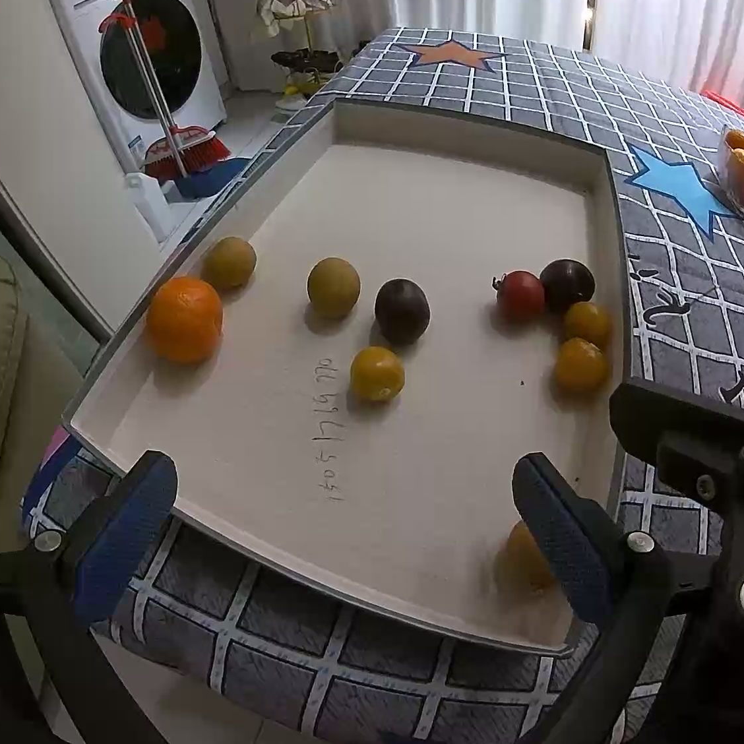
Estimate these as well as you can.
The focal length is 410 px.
Is the red fruit seen at [520, 293] closer to the right or left edge of the photo? Right.
In a re-render with exponential distance fog, which would show weaker contrast, the large pink star seen at [450, 51] or the red fruit seen at [520, 293]? The large pink star.
Suppose the gripper picks items starting from the bottom of the frame and working up. Which of the blue star seen at [677, 183] or the yellow fruit seen at [377, 373] does it pick second? The blue star.
If this image were displayed mirrored, would the blue star seen at [677, 183] show up on the right or left half? Left.
Tearing strips off a print of this image starting at its top, which of the large pink star seen at [450, 51] or the yellow fruit seen at [377, 373] is torn away first? The large pink star.
Which way, left or right, would the yellow fruit seen at [377, 373] travel in the picture if someone kicked it straight away from the red fruit seen at [520, 293]? Left.
